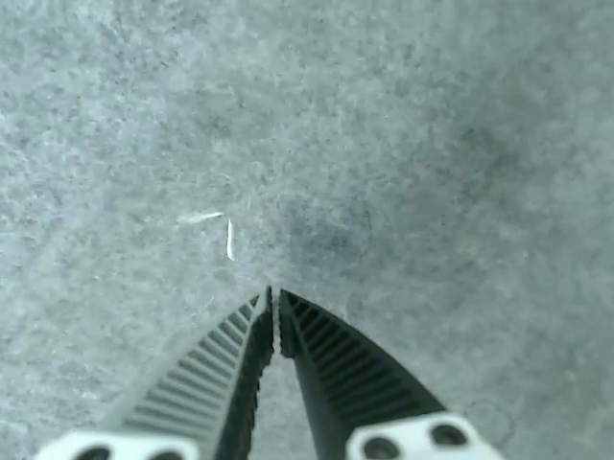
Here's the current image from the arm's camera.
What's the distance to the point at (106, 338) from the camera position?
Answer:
about 14.1 centimeters
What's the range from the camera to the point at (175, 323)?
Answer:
about 13.9 centimeters
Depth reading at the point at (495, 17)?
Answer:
about 11.4 centimeters
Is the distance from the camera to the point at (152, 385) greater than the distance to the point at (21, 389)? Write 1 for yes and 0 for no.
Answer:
0
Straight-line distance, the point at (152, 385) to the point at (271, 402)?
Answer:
about 6.9 centimeters
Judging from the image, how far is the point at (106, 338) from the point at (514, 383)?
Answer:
about 13.6 centimeters
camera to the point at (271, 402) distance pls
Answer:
about 14.9 centimeters
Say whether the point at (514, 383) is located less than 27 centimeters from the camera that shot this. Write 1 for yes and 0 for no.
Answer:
1
